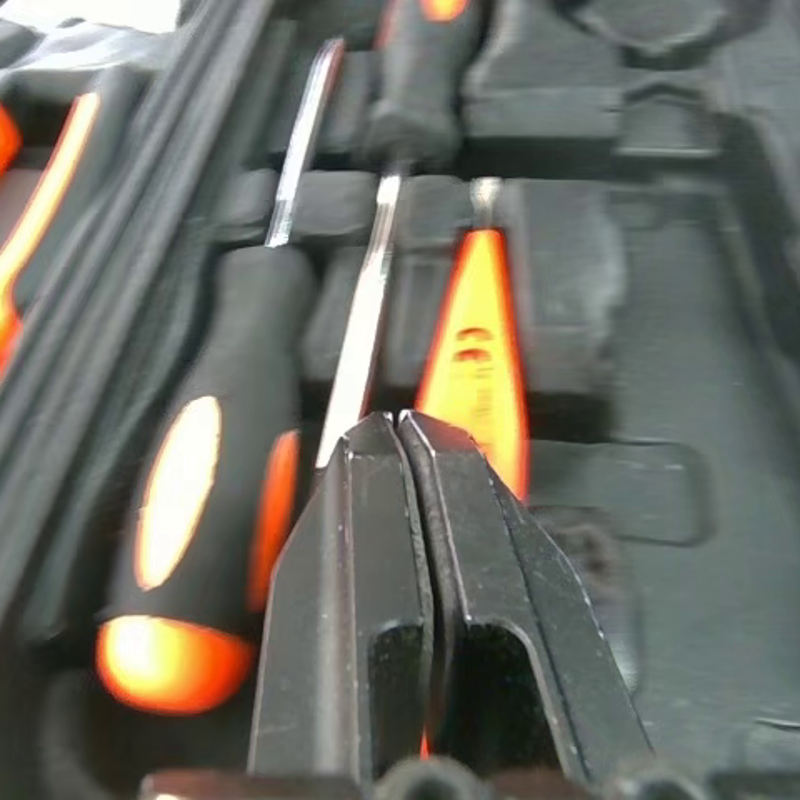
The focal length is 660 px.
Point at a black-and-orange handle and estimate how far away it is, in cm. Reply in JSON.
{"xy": [212, 515], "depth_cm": 9.5}
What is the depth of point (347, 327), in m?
0.122
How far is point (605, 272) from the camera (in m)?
0.119
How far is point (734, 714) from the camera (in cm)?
9.4
